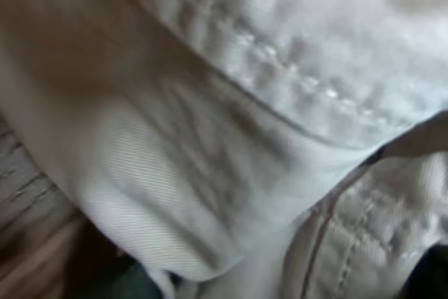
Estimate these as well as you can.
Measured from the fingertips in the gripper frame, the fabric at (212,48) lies 10 millimeters left, 52 millimeters up and 12 millimeters back.
